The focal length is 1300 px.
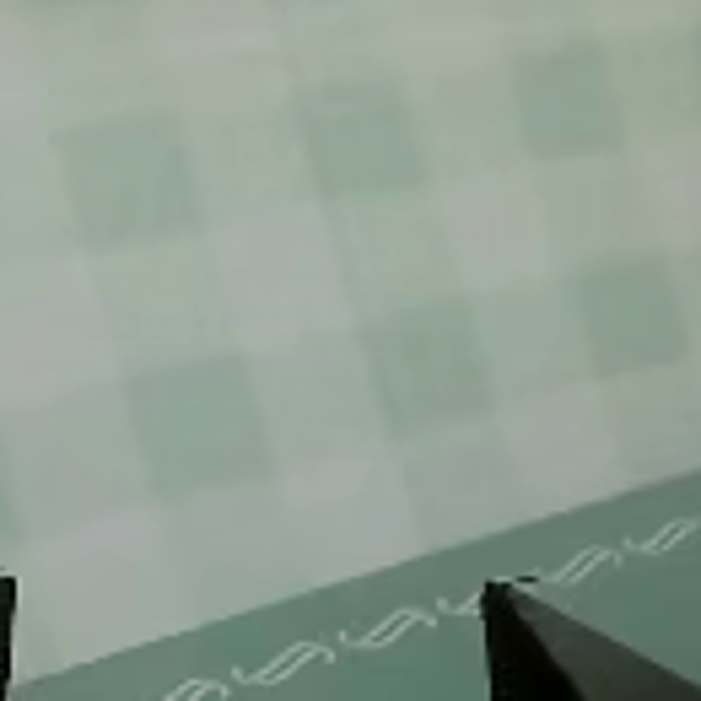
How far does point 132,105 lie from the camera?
0.388m

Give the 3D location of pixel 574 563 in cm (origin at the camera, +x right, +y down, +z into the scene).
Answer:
(7.1, 6.8, 41.7)

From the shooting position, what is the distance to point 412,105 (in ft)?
1.394

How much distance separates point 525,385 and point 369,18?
129 millimetres

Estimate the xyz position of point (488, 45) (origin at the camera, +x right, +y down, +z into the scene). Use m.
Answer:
(0.045, -0.101, 0.441)

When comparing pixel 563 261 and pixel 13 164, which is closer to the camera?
pixel 13 164

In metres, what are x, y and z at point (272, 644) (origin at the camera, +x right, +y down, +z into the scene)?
(-0.023, 0.086, 0.375)

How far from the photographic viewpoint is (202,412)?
0.380 m

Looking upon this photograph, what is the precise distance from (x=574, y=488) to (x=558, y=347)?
0.046m

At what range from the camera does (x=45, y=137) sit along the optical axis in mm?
377

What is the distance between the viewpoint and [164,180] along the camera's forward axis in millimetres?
388

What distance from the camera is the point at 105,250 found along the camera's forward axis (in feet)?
1.238

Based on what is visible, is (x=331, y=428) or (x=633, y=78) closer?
(x=331, y=428)

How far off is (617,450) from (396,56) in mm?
147

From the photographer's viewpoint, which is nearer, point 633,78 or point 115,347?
point 115,347

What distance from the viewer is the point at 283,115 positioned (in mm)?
407

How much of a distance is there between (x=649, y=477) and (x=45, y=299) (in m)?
0.205

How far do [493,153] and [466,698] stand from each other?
176mm

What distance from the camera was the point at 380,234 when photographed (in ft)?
1.351

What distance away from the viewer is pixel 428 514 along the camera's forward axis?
0.401 meters
